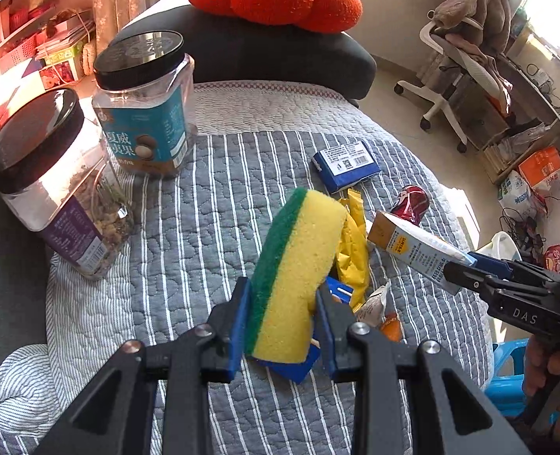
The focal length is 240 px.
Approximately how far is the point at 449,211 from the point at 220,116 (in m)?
0.433

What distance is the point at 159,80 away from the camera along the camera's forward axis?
16.2 cm

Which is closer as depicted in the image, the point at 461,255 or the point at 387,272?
the point at 461,255

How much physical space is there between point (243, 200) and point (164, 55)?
183mm

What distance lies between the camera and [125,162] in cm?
24.0

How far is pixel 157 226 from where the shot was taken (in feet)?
0.799

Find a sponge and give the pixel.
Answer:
(297, 275)

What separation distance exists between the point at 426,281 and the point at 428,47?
182.8cm

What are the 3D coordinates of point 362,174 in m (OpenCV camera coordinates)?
(0.115, -0.073, 0.317)

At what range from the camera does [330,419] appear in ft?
0.627

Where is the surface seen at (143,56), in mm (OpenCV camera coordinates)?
(-118, -146, 143)

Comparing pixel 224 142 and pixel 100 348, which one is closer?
pixel 100 348

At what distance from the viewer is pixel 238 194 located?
0.281 metres

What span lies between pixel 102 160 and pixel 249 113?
248 mm

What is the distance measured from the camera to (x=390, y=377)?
0.052 metres

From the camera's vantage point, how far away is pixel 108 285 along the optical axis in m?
0.203

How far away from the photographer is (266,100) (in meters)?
0.367

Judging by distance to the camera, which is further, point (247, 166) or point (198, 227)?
point (247, 166)

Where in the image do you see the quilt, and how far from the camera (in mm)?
(221, 212), 267 mm
